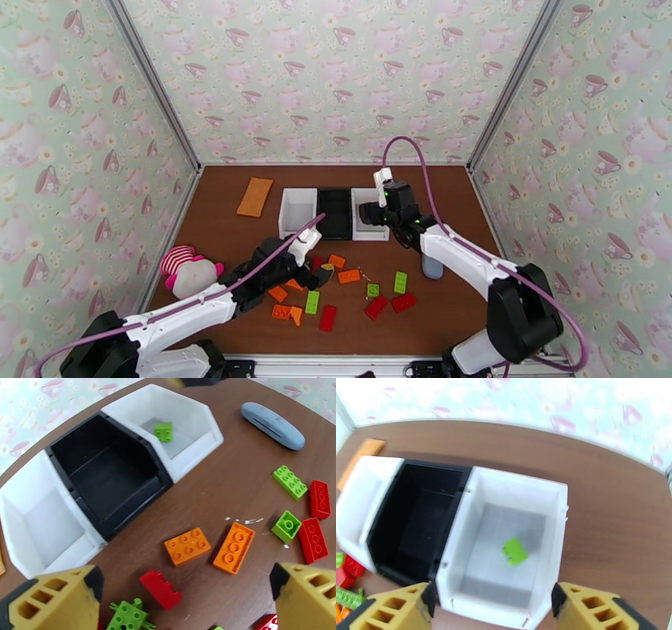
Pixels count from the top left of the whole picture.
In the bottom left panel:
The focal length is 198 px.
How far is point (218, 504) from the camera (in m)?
0.283
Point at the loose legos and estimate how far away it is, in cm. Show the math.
Position in the image: (187, 546)
Endpoints: (168, 555), (205, 537)
Size in pixels = √((205 - 168)² + (555 - 537)²) = 41 px
Actual size ≈ 4.9 cm
Distance = focal length × actual size / size in pixels = 198 × 4.9 / 41 = 23.7 cm
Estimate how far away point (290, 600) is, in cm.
6.8
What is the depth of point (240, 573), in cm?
22.2
